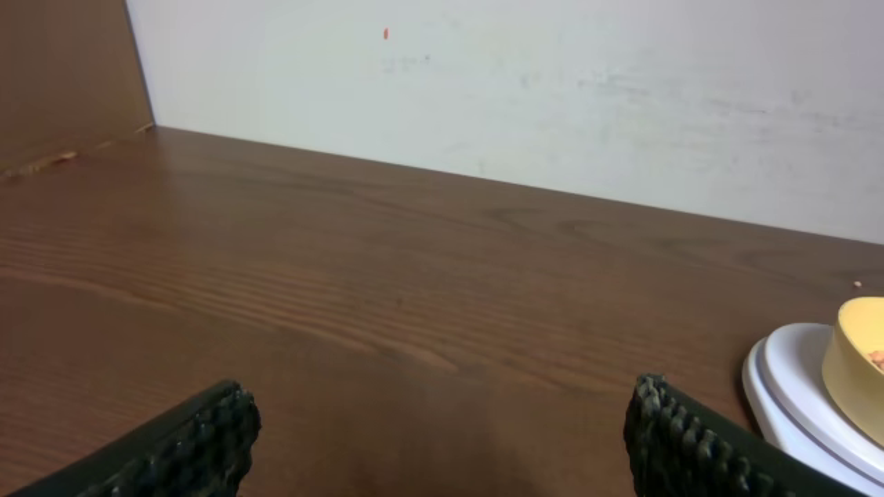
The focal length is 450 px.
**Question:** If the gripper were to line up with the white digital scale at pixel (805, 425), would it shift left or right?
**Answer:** right

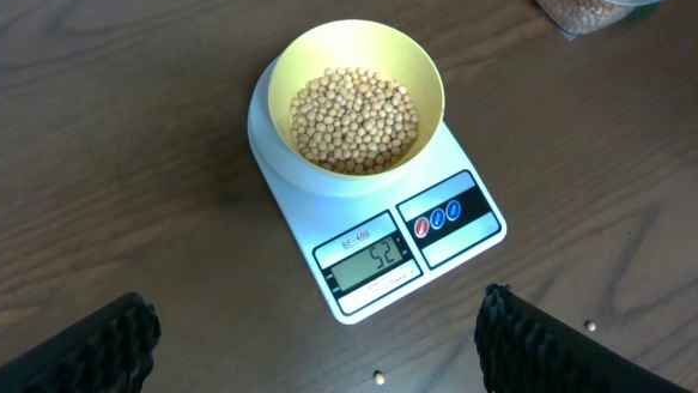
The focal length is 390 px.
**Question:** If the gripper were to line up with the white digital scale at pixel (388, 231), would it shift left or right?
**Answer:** right

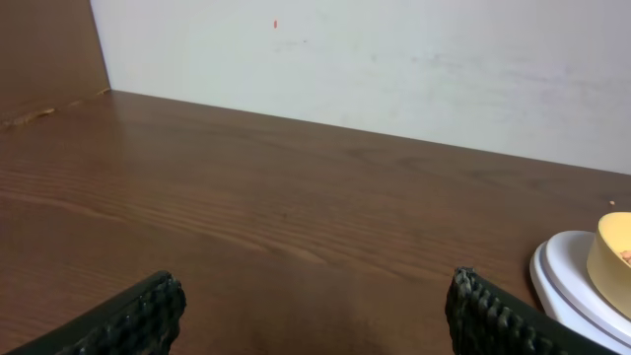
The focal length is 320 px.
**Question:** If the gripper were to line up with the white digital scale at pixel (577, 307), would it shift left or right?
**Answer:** right

